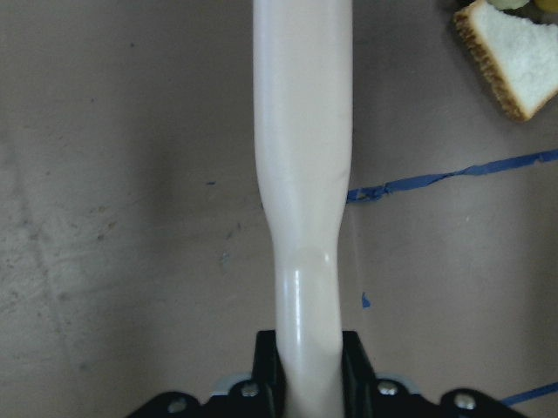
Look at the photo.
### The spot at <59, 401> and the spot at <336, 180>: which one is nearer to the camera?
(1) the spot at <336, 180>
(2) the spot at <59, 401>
(1)

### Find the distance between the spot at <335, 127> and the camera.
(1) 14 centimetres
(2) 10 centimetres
(1)

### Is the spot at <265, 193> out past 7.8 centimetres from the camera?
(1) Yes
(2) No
(1)

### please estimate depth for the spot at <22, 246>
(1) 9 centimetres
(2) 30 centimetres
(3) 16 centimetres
(2)

